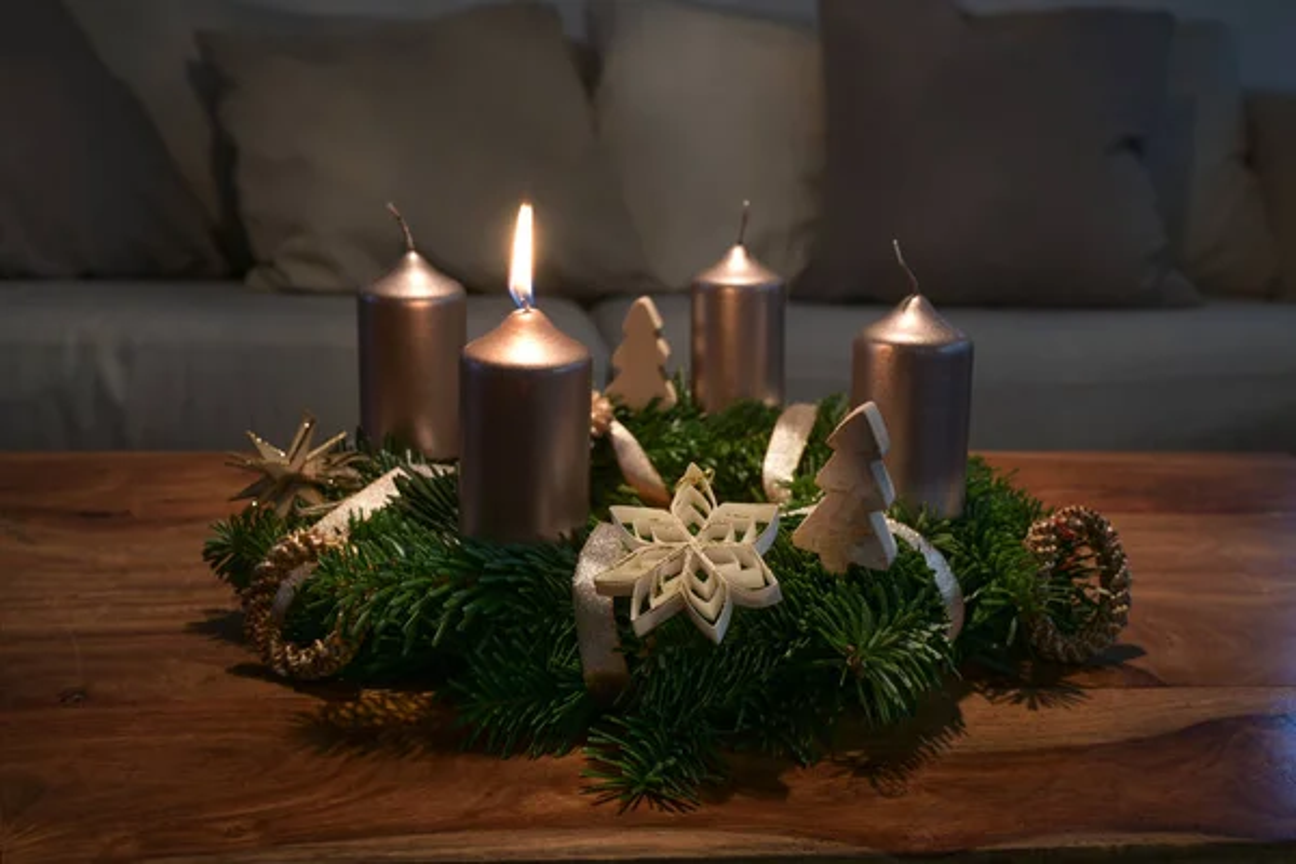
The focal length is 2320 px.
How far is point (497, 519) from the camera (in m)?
1.066
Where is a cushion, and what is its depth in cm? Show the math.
Location: (1219, 171)
Opposite edges: (1199, 22), (1238, 294)
Size in the image = sqrt((1238 - 1199)^2 + (294 - 22)^2) = 275 px
Physical size ≈ 30.9 cm
Distance = focal length * physical size / size in the image = 2320 * 30.9 / 275 = 260.7 cm
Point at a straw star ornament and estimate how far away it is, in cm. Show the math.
Location: (694, 558)
Opposite edges: (595, 579), (774, 538)
Size in the image = sqrt((774 - 595)^2 + (579 - 538)^2) = 184 px
Physical size ≈ 7.9 cm
Distance = focal length * physical size / size in the image = 2320 * 7.9 / 184 = 99.6 cm
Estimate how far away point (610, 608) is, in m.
1.000
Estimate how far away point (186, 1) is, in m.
2.495
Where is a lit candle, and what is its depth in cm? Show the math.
Location: (525, 420)
Opposite edges: (521, 541), (525, 204)
Size in the image = sqrt((525 - 521)^2 + (541 - 204)^2) = 337 px
Physical size ≈ 15.4 cm
Distance = focal length * physical size / size in the image = 2320 * 15.4 / 337 = 106.0 cm
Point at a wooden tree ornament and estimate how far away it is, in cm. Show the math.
Location: (852, 497)
Opposite edges: (843, 571), (867, 402)
Size in the image = sqrt((867 - 843)^2 + (571 - 402)^2) = 171 px
Physical size ≈ 7.5 cm
Distance = focal length * physical size / size in the image = 2320 * 7.5 / 171 = 101.8 cm
